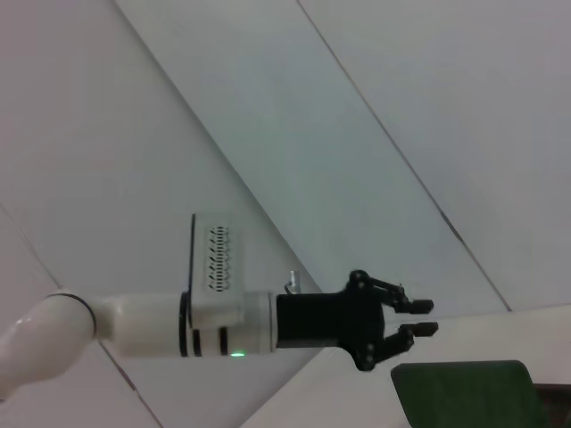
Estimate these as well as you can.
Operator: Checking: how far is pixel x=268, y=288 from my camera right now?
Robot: Along the camera's viewing axis, pixel x=268, y=288 is 101.0 centimeters out.
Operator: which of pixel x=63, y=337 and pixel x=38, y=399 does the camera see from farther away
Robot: Given pixel x=63, y=337 and pixel x=38, y=399, the farther one from the lens is pixel x=38, y=399.
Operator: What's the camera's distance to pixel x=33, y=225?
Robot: From where the picture was taken, pixel x=33, y=225 is about 85.2 centimeters away.
